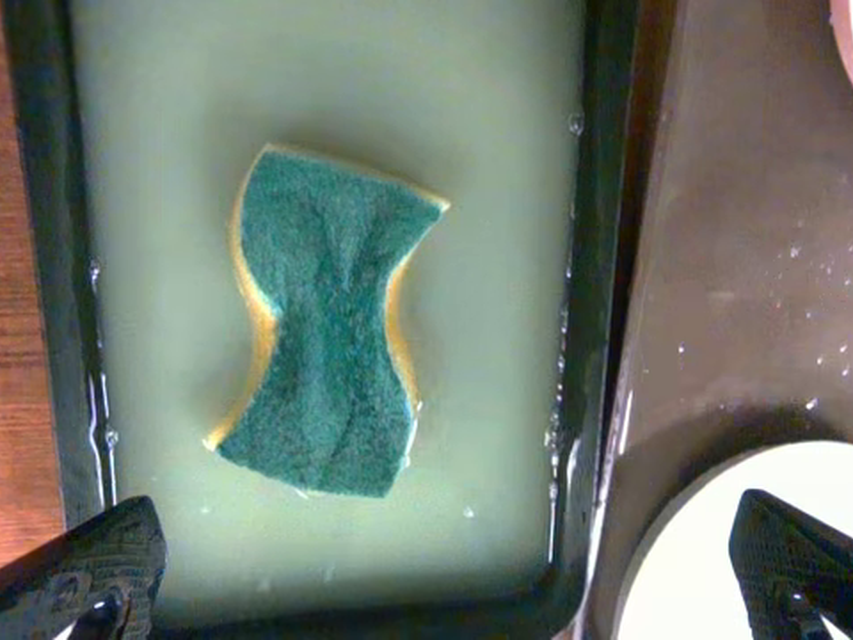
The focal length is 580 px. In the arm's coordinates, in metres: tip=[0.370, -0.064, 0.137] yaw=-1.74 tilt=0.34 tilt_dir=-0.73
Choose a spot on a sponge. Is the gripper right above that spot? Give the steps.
Sponge: pixel (317, 338)
Going straight down, the gripper lands at: (386, 357)
Gap right in the image ~ -0.025 m
Gap up in the image ~ 0.009 m
Image right, in the arm's axes = (cos(yaw), sin(yaw)) = (cos(-1.74), sin(-1.74)) = (-0.168, -0.986)
Image up, in the arm's axes = (-sin(yaw), cos(yaw)) = (0.986, -0.168)
Move = gap right * image right + gap up * image up = -0.025 * (-0.168, -0.986) + 0.009 * (0.986, -0.168) = (0.013, 0.023) m
Goal = tip + move = (0.370, -0.064) + (0.013, 0.023) = (0.383, -0.041) m
Length of the move = sqrt(0.013**2 + 0.023**2) = 0.026 m
Lined up (within 0.02 m)? 0.026 >= 0.02, so no
